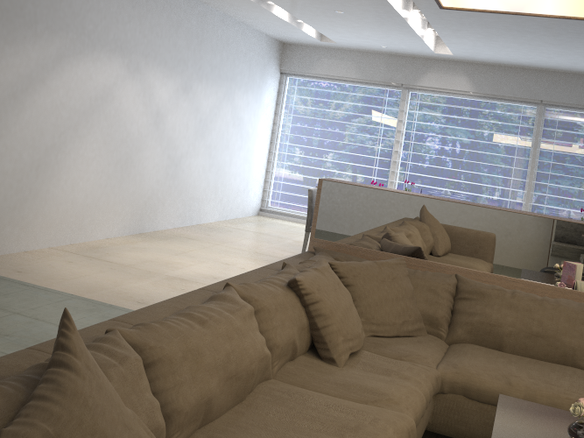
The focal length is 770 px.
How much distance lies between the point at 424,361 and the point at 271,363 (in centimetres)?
83

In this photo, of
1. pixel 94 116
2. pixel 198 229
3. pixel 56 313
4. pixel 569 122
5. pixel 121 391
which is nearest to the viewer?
pixel 121 391

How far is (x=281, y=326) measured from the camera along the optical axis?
284cm

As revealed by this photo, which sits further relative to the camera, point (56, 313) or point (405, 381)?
point (56, 313)

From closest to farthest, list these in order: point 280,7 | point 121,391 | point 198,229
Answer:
point 121,391 → point 280,7 → point 198,229

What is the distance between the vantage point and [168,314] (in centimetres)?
240

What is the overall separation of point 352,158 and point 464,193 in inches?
62.7

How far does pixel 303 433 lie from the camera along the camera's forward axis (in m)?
2.28

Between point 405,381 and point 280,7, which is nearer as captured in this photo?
point 405,381

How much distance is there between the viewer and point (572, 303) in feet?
12.1

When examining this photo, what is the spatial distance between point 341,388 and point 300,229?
25.0 ft

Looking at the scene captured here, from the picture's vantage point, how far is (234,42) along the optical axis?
30.3 ft

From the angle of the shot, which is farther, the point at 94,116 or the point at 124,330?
the point at 94,116

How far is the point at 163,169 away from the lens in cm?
807

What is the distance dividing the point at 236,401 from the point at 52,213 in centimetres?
435

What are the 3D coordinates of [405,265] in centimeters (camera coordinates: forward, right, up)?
(380, 54, -22)

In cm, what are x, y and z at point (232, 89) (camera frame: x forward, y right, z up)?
(945, -73, 159)

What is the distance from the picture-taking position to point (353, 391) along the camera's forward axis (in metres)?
2.75

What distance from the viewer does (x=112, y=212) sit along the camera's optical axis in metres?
7.23

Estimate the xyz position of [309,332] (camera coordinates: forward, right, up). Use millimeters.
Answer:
(3057, 64, -428)

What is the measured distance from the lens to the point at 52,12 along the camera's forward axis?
5743mm

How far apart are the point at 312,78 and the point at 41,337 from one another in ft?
25.0

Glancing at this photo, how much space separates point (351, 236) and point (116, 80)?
3.52 m
